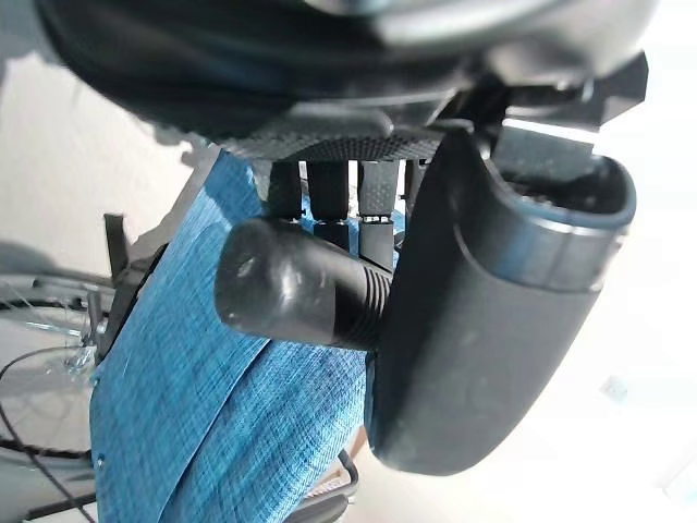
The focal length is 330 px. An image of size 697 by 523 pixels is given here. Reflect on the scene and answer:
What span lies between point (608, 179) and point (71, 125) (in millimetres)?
785

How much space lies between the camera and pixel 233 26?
4.0cm

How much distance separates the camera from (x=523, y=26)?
43mm

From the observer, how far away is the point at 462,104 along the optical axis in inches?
2.00

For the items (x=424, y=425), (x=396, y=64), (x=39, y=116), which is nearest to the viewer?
(x=396, y=64)

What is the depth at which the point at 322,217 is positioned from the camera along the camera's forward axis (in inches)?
5.42

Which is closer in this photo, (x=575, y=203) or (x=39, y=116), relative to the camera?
(x=575, y=203)

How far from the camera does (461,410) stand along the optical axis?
6.2 centimetres

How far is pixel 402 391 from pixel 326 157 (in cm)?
5.6

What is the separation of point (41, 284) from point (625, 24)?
0.913 metres

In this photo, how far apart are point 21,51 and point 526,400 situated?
2.555 feet

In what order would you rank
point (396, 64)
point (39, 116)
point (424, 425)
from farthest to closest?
point (39, 116), point (424, 425), point (396, 64)

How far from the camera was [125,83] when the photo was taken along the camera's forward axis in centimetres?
4.6

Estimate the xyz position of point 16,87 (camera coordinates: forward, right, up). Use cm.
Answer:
(49.9, -54.1, 29.0)

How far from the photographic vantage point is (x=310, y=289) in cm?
7.7

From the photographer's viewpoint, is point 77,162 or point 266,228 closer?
point 266,228

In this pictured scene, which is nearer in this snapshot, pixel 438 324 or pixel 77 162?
pixel 438 324

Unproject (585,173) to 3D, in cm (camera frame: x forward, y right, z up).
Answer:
(4.9, 3.3, 1.5)

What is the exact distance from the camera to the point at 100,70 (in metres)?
0.045

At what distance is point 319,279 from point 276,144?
1.22 inches

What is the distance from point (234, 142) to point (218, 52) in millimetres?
24

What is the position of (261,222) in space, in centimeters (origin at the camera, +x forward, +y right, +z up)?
(8.1, -2.5, 1.3)

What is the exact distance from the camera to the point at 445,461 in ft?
0.228
